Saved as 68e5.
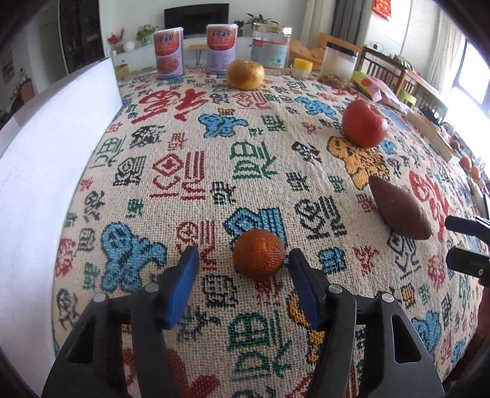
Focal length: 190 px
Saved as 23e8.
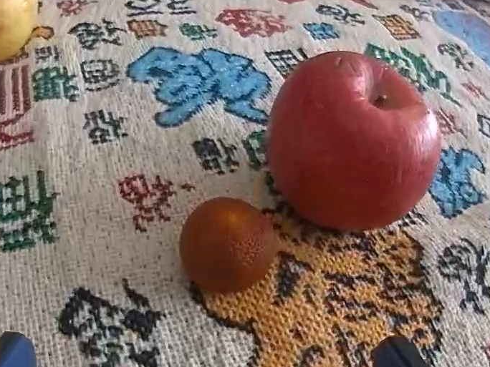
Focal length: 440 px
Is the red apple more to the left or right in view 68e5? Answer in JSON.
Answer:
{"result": "right"}
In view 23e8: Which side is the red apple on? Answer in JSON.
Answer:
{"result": "right"}
